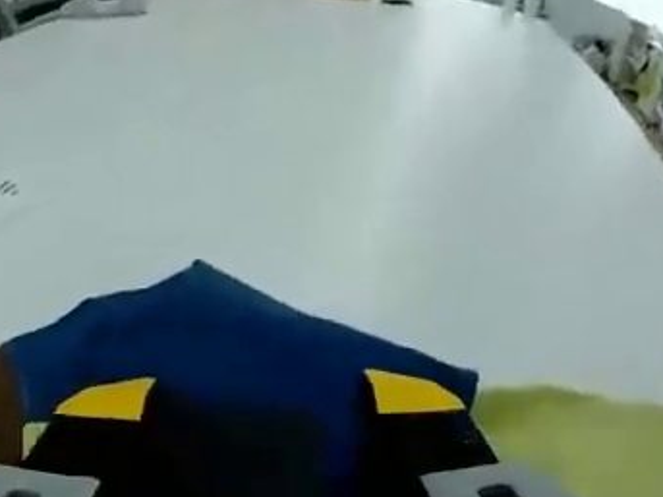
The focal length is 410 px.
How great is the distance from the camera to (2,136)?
0.282 m

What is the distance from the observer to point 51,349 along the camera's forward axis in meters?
0.148

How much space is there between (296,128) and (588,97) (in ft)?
1.748

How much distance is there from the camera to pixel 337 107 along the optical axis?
0.377 meters

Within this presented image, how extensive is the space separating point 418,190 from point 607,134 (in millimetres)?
362

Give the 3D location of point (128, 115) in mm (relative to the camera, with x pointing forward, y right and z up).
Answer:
(329, -185, 121)

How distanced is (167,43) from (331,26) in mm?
297

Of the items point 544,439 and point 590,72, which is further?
point 590,72

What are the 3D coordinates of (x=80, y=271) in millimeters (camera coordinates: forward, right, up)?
(192, -134, -16)

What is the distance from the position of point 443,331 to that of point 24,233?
251 mm

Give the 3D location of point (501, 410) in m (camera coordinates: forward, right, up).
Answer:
(0.163, 0.078, -0.073)

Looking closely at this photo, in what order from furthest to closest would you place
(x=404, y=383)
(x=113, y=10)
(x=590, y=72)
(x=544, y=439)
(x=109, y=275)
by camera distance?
(x=590, y=72) → (x=113, y=10) → (x=109, y=275) → (x=544, y=439) → (x=404, y=383)

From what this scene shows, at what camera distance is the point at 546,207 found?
292mm

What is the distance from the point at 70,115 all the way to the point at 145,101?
78mm

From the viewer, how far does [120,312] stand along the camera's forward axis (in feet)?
0.560

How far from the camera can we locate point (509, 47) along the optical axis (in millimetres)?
725

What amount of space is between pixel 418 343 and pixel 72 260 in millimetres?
189

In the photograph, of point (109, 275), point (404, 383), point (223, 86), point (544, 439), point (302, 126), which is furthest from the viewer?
point (223, 86)

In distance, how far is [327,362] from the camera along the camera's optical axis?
0.170 m

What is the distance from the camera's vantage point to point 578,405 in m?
0.168

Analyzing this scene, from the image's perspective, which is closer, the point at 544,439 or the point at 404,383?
the point at 404,383

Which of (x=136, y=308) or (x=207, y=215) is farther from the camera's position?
(x=207, y=215)

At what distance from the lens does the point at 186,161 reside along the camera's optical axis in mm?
281
